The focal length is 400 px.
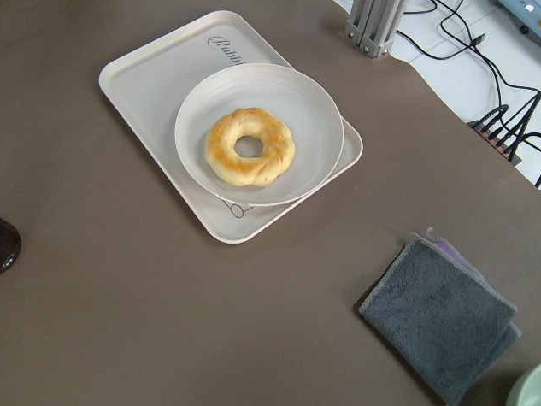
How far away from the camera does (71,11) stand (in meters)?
0.575

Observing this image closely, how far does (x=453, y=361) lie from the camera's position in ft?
1.260

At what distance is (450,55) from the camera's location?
706 millimetres

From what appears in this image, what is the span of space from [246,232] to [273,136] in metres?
0.117

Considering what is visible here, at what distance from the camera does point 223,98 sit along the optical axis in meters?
0.509

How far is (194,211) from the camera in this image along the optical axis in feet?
1.429

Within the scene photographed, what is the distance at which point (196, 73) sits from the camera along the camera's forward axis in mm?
531

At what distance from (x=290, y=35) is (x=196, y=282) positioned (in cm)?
37.4

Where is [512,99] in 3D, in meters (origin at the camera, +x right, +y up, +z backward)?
(0.408, 0.175, -0.664)

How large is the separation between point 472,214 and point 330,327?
216 mm

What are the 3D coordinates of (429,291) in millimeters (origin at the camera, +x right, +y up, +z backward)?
(166, -93, -413)

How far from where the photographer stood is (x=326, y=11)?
59.0cm

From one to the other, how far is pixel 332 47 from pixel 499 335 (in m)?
0.416

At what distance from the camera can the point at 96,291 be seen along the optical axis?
1.341 ft

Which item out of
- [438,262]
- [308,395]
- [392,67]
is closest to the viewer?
[308,395]

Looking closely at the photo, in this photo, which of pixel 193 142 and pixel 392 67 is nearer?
pixel 193 142

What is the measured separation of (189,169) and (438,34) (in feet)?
1.847

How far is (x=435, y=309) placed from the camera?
0.406m

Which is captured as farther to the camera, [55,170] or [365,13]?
[365,13]

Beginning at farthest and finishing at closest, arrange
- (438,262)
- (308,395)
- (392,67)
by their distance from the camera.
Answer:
(392,67)
(438,262)
(308,395)

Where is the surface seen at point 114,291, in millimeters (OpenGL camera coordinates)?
(-161, -91, -410)

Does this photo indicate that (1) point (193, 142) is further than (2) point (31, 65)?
No

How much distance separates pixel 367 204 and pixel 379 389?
19.5cm
